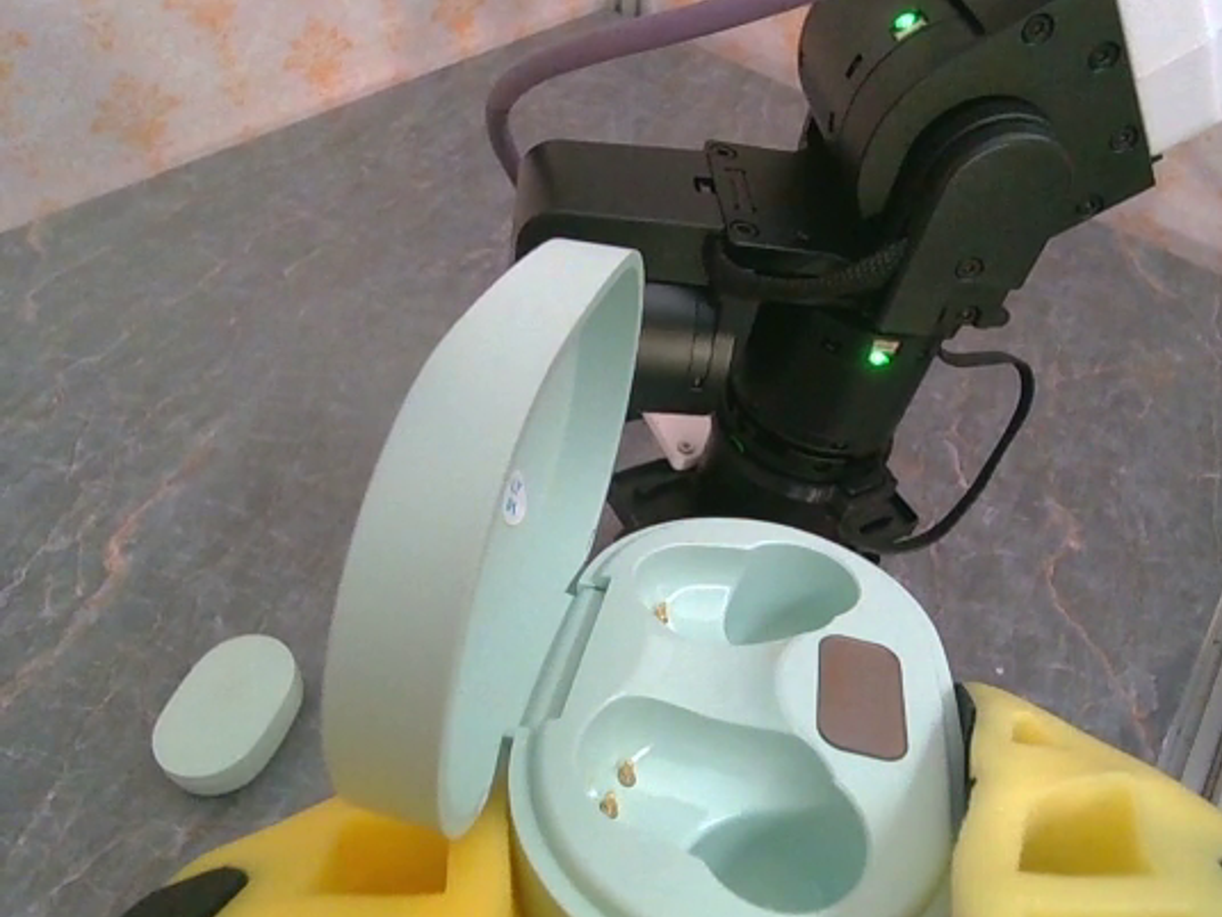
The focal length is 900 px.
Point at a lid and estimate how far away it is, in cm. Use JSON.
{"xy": [489, 487], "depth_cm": 5.6}
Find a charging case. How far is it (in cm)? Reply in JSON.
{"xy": [712, 708], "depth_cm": 8.2}
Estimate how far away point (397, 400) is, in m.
0.492
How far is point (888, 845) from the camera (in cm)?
7.0
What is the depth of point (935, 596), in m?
0.443
